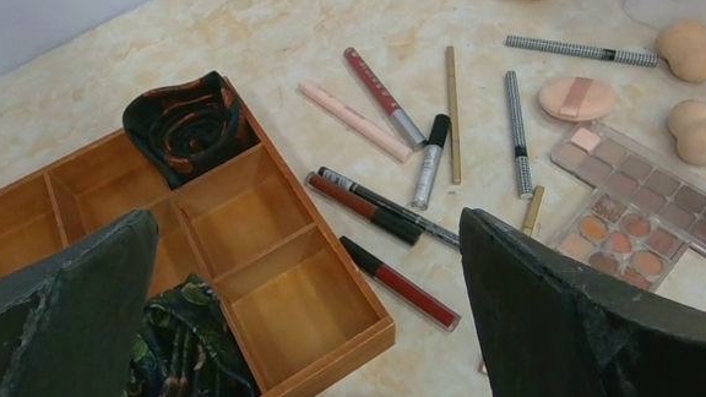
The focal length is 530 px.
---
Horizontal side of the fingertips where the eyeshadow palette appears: right
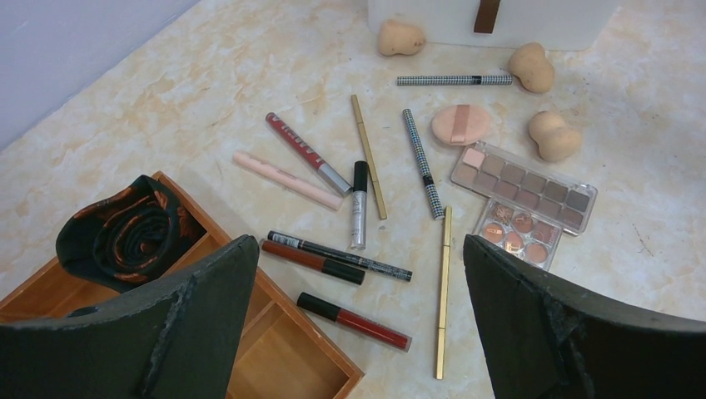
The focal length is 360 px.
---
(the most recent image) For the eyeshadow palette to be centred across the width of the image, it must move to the left.
